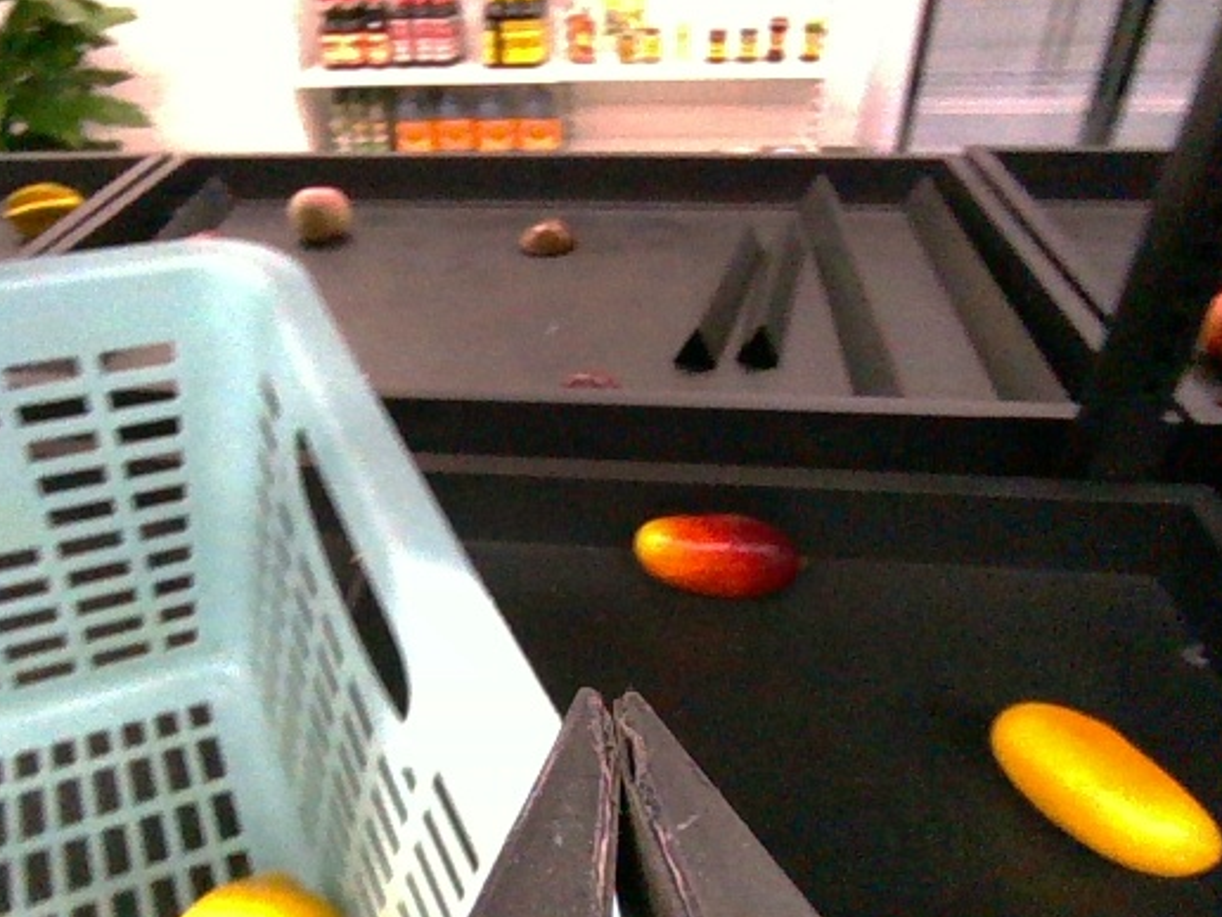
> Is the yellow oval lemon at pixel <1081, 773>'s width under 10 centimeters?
Yes
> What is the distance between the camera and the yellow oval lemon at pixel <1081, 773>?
53.1 centimeters
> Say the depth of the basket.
40.0 centimeters
